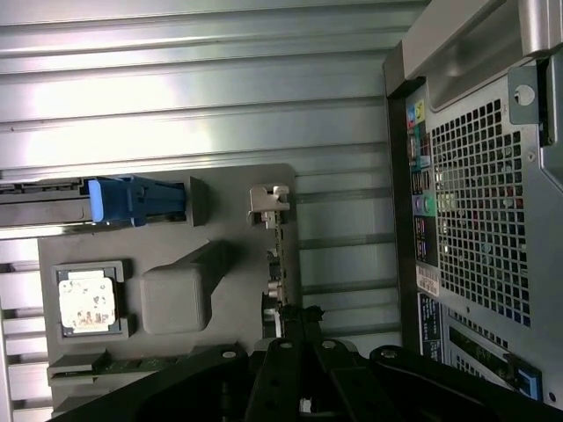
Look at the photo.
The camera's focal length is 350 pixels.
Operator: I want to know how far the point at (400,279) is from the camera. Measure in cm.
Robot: Depth: 29 cm.
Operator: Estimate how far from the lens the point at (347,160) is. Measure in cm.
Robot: Approximately 30 cm.
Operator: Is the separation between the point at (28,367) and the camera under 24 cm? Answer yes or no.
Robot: No
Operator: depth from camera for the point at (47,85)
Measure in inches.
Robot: Roughly 12 in from the viewpoint.
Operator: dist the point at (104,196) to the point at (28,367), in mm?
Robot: Somewhere around 270 mm.
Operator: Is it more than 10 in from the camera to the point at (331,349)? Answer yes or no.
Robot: No
